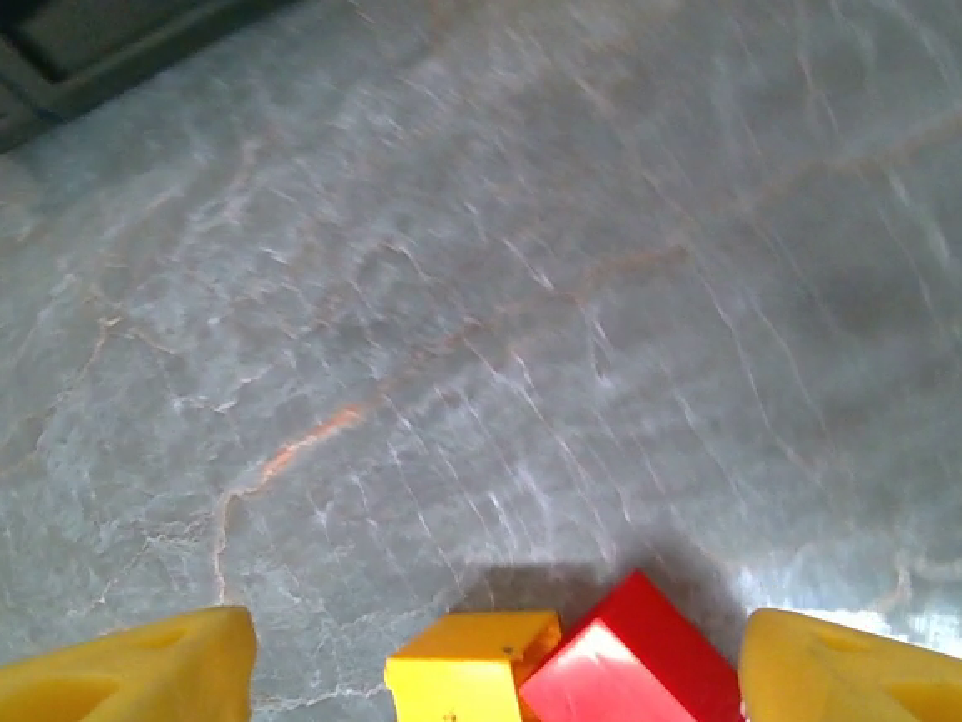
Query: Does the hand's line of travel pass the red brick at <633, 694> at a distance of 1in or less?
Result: No
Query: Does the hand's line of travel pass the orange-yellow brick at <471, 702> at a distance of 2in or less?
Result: No
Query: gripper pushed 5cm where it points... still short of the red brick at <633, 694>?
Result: No
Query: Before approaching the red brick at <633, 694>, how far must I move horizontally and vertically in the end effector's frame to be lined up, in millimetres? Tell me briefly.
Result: Move 30mm to the right and 51mm down.
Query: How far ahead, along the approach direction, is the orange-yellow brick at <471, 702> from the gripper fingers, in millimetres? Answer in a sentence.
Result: To be level with the orange-yellow brick at <471, 702>, the gripper must still advance 45mm.
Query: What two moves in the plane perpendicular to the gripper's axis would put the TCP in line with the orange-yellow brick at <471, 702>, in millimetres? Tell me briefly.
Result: Move the gripper 7mm to the left and 69mm down.
